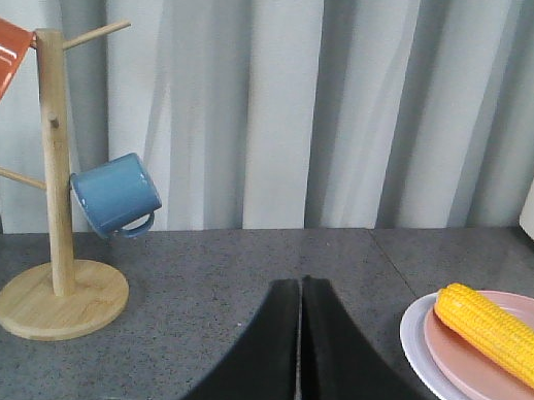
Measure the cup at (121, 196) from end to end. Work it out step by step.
Real size ≈ 7.0 cm
Edge pixels: (84, 213), (152, 184)
Apparent size = √((152 − 84)² + (213 − 184)²) = 74 px
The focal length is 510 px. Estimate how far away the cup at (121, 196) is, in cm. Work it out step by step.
Distance from the camera = focal length × real size ÷ apparent size = 510 × 7.0 ÷ 74 = 48.2 cm
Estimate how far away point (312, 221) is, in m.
0.80
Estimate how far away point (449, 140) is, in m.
0.78
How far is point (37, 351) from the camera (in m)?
0.49
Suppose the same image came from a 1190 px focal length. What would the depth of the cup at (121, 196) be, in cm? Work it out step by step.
Distance from the camera = focal length × real size ÷ apparent size = 1190 × 7.0 ÷ 74 = 112.6 cm
